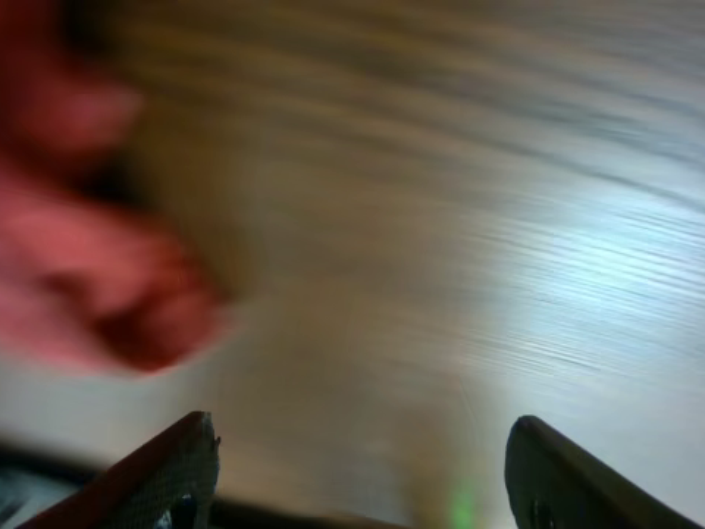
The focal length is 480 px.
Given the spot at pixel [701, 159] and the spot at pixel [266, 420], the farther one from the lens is the spot at pixel [266, 420].
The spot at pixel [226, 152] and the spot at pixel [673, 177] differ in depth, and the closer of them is the spot at pixel [673, 177].
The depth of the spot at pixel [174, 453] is 0.075 m.
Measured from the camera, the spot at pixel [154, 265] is 0.162 m away.
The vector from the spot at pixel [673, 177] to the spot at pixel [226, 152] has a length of 0.121 m.
